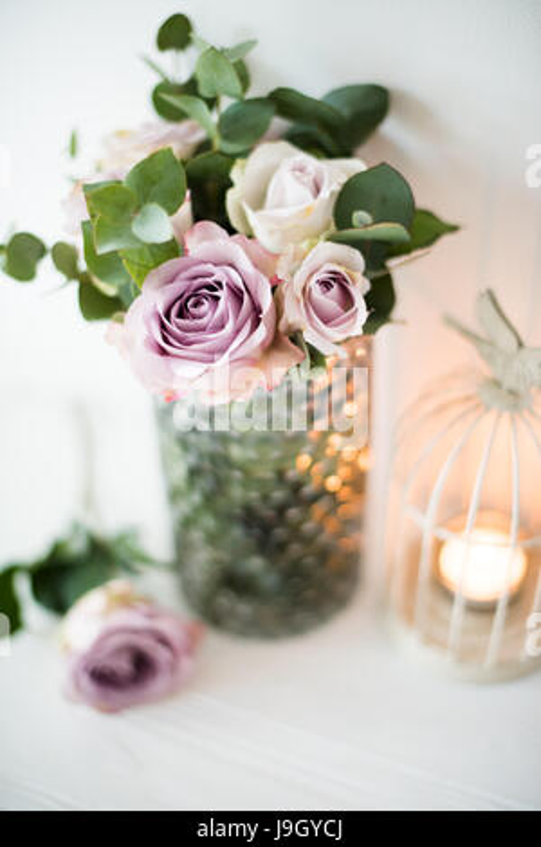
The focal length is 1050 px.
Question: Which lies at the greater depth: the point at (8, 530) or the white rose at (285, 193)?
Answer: The point at (8, 530).

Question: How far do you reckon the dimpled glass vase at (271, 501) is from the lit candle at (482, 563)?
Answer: 11 cm.

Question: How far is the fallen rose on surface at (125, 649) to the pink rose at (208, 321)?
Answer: 19 cm.

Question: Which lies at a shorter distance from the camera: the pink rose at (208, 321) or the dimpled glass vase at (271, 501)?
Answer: The pink rose.

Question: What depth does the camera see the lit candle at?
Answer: 52 cm.

